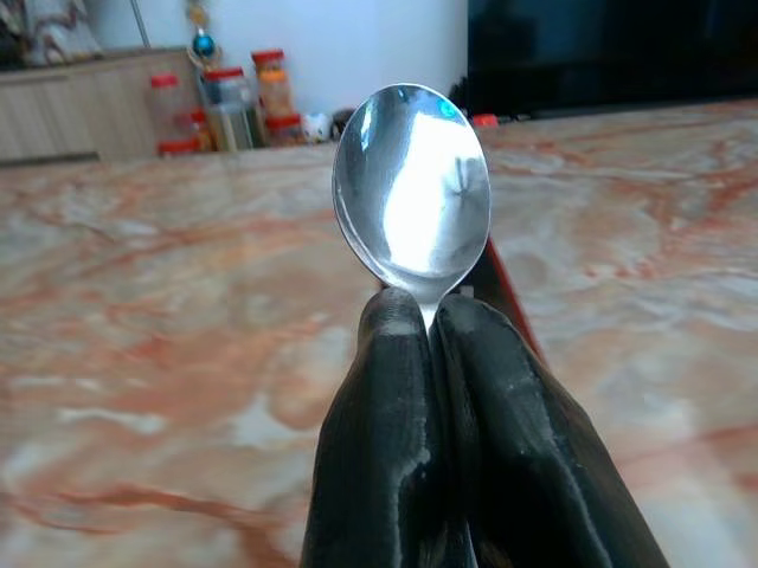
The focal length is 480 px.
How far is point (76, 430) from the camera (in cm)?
28.9
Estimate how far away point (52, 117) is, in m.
0.938
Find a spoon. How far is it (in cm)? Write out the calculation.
Location: (411, 191)
Edges: (348, 123), (480, 255)
Span in pixels = √((480 − 348)² + (255 − 123)²) = 187 px
Real span ≈ 4.6 cm
Distance = focal length × real span / span in pixels = 480 × 4.6 / 187 = 11.8 cm
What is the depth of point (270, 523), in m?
0.228
